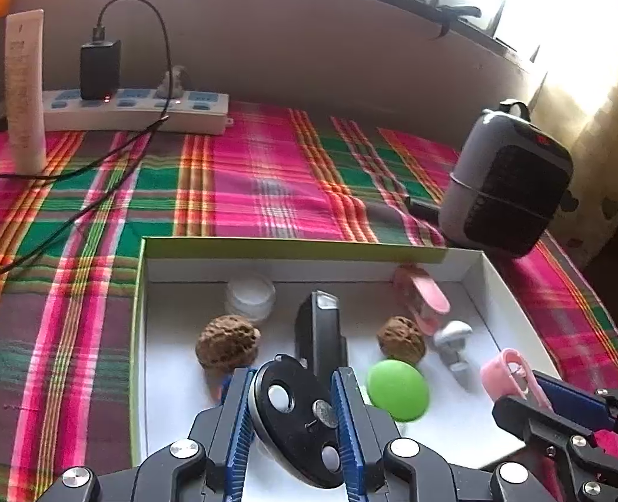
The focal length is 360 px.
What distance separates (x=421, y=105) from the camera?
58.1 centimetres

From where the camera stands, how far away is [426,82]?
1.819 ft

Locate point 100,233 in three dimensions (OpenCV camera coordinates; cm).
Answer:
(-14.3, -1.5, 22.1)

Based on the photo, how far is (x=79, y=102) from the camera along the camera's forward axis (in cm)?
32.4

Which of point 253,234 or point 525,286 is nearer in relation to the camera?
point 253,234

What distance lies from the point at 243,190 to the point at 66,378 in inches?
8.04

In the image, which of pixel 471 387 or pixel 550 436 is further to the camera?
pixel 471 387

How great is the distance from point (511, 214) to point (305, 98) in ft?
1.181

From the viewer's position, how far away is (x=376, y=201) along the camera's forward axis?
1.151 feet

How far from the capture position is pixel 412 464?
6.9 centimetres

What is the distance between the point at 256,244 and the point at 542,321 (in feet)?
0.890

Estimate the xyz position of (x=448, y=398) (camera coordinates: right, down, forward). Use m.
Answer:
(0.086, 0.087, 0.195)

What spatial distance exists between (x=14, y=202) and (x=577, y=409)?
40.0 centimetres

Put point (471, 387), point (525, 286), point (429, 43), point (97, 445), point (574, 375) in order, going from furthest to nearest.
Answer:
1. point (429, 43)
2. point (525, 286)
3. point (574, 375)
4. point (471, 387)
5. point (97, 445)

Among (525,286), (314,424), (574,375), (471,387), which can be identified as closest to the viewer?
(314,424)

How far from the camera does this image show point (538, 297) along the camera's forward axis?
31.2 cm

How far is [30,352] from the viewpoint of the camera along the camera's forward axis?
0.474ft

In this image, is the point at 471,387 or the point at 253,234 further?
the point at 253,234

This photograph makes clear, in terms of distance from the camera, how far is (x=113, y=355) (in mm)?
161

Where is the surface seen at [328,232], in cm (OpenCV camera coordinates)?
(1.6, -1.5, 28.6)

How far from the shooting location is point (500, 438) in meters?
0.180

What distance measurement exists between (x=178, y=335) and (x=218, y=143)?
0.777 feet

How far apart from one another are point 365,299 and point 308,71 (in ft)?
1.330
